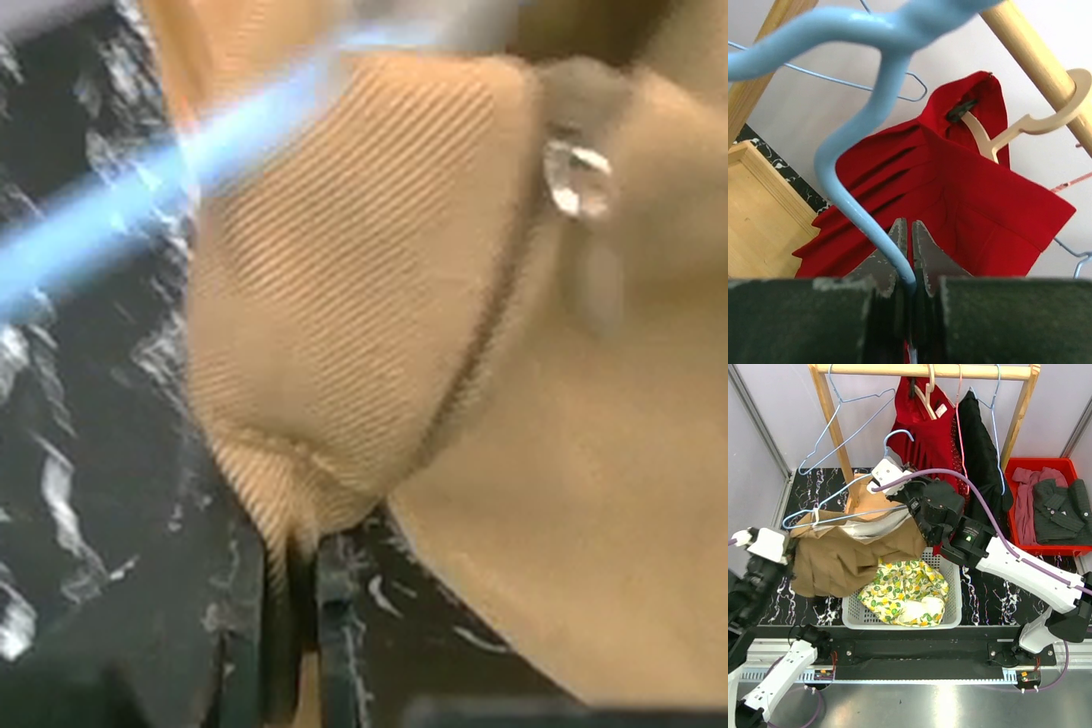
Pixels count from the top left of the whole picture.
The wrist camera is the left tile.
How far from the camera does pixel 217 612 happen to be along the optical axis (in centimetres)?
8.9

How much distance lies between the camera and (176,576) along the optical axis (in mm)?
97

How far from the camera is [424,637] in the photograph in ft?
0.29

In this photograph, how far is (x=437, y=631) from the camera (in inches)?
3.52

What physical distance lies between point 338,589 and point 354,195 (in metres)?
0.04

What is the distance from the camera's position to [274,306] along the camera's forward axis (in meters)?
0.12

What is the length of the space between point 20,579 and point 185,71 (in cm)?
24.8

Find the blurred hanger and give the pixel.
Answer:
(29, 284)

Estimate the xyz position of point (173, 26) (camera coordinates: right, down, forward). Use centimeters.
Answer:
(-8.5, -15.0, 54.3)

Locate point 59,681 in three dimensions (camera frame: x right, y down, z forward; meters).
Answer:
(-0.009, 0.009, 0.037)

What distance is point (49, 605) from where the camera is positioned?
562 millimetres

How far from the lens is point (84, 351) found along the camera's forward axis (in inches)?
24.89

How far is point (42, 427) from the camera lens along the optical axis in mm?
614
